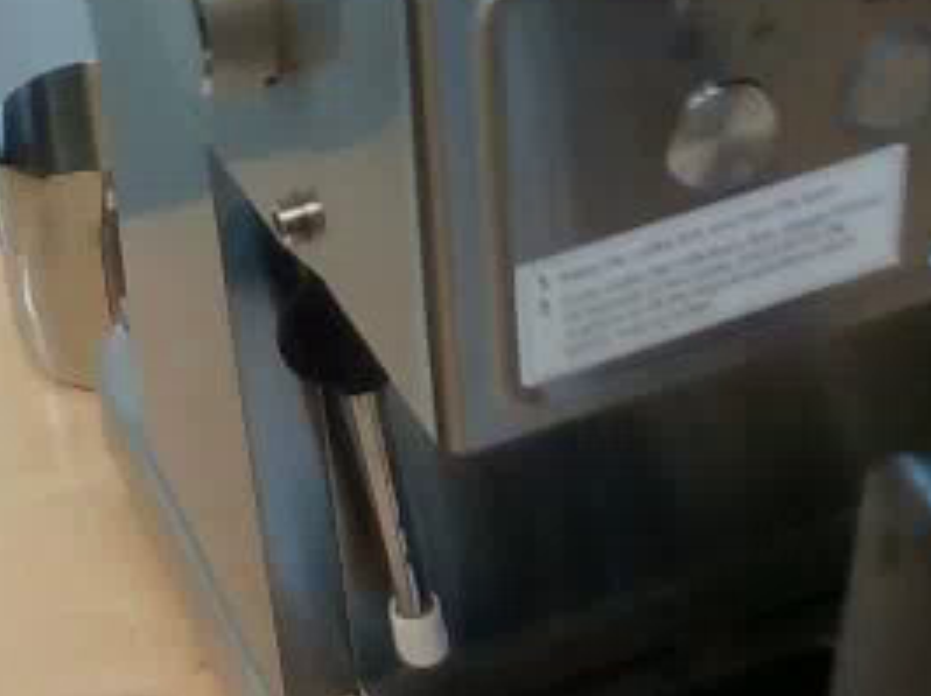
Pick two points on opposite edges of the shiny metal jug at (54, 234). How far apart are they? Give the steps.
True size ≈ 10.9 cm
Edges: (35, 75), (74, 387)
Size in pixels = √((74 - 35)² + (387 - 75)²) = 314 px
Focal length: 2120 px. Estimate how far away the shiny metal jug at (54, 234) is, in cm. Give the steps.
Depth = focal length · true size / size in pixels = 2120 · 10.9 / 314 = 73.6 cm
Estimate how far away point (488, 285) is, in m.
0.333
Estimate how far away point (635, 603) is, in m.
0.546
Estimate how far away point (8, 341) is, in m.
0.769
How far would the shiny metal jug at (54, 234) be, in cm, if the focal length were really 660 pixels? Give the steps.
Depth = focal length · true size / size in pixels = 660 · 10.9 / 314 = 22.9 cm
